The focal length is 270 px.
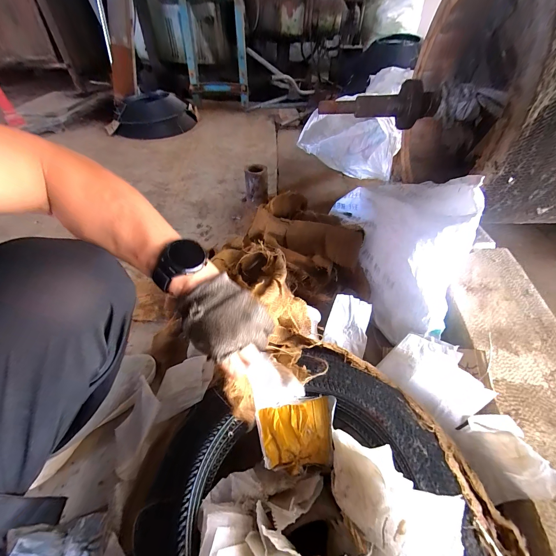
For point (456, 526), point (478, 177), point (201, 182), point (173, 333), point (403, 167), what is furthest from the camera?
point (201, 182)

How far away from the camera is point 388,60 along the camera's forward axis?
1.787 m

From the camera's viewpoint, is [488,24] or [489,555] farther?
[488,24]

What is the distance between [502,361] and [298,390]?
0.427 metres

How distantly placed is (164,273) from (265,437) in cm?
26.4

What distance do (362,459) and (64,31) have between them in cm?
281.8

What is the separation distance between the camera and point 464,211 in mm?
503

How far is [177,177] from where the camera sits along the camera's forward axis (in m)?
1.214

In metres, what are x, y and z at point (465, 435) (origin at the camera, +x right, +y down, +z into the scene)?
(0.318, 0.268, 0.461)

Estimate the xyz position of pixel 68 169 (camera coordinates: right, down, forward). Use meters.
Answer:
(-0.232, -0.120, 0.301)

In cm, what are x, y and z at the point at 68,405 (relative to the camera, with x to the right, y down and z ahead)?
(-21.9, 13.3, 28.3)

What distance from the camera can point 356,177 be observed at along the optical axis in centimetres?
118.7

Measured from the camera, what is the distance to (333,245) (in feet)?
2.458

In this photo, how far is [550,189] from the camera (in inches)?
21.50

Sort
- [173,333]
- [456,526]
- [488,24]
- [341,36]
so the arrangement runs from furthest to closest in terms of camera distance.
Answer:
[341,36], [488,24], [173,333], [456,526]

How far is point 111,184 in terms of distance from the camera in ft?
1.043

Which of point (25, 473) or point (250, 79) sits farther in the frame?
point (250, 79)

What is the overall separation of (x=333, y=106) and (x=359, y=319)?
1.752ft

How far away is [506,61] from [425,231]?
0.581 metres

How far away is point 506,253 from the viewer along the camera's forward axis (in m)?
0.719

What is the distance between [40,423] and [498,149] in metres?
0.797

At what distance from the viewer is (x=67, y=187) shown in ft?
0.993

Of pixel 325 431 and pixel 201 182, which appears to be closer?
pixel 325 431
